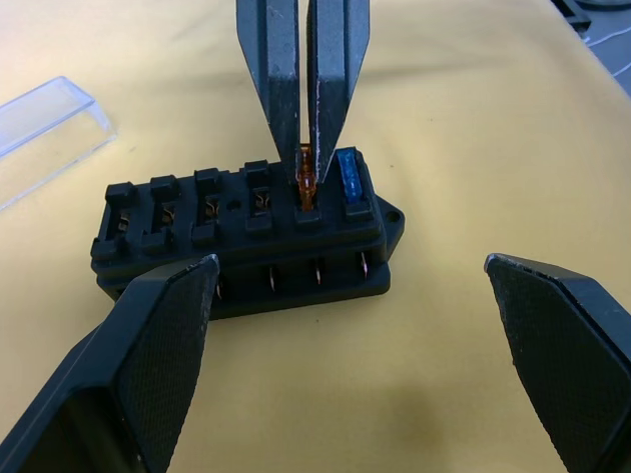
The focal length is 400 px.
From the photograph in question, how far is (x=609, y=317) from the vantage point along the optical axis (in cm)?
6.5

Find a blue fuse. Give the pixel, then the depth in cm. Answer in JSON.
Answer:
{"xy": [351, 180], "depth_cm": 12.1}

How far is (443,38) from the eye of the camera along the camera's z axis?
223 mm

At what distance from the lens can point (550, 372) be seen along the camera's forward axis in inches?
2.97

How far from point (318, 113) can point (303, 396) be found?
8.1 cm

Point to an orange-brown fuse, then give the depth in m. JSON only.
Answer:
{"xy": [305, 180], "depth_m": 0.115}

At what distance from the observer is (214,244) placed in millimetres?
118

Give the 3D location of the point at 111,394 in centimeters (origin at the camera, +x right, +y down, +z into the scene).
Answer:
(-2.9, 2.2, 5.5)

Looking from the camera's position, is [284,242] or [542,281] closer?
[542,281]

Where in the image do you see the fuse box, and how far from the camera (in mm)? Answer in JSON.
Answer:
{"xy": [244, 236], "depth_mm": 119}

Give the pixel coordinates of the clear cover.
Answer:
(46, 135)

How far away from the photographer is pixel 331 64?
0.101 m

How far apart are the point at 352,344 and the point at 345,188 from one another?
0.049m

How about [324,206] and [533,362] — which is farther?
[324,206]

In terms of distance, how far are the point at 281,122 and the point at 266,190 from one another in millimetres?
29

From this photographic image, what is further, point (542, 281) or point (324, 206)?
point (324, 206)

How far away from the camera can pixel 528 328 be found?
8.3 centimetres

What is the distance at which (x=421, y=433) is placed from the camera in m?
0.105

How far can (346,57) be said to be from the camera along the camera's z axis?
0.335 ft

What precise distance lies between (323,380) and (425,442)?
33 mm

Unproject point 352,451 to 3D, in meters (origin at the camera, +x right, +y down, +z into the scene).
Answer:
(0.010, 0.058, 0.105)
